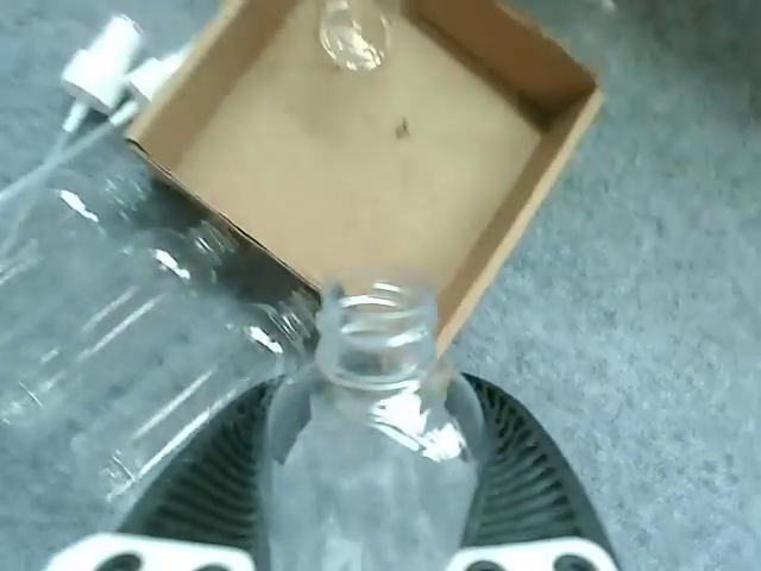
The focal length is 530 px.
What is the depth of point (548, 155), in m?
0.26
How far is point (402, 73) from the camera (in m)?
0.28
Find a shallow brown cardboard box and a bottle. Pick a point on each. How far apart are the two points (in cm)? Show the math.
Shallow brown cardboard box: pixel (289, 143), depth ≈ 26.7 cm
Bottle: pixel (354, 26), depth ≈ 27.7 cm
Difference across the image ≈ 7.0 cm
Depth difference = 27.7 - 26.7 = 1.0 cm
Total distance = √(difference across the image² + depth difference²) = √(7.0² + 1.0²) = 7.1 cm
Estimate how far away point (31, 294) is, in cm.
24.0
